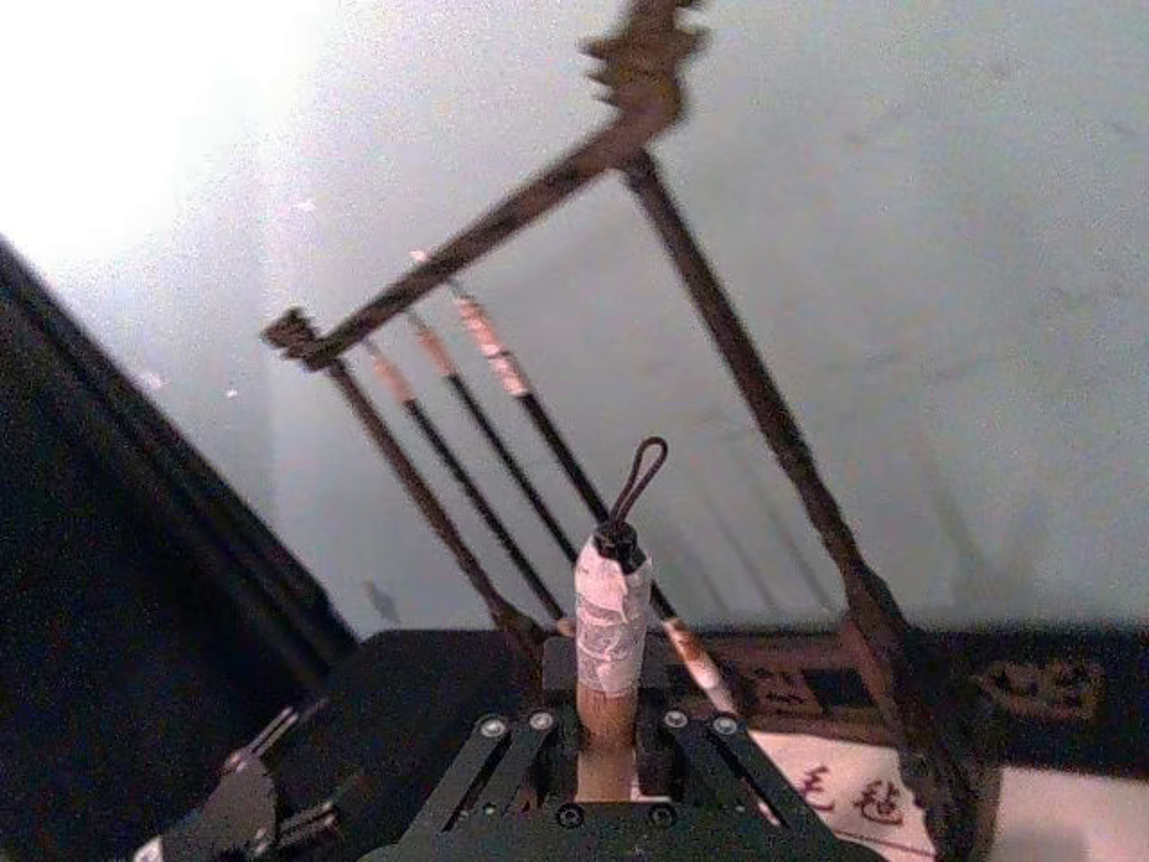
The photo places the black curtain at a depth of 96 centimeters.
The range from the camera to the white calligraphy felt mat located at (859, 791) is 37 centimeters.
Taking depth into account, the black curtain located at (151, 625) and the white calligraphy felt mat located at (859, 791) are 94 centimeters apart.
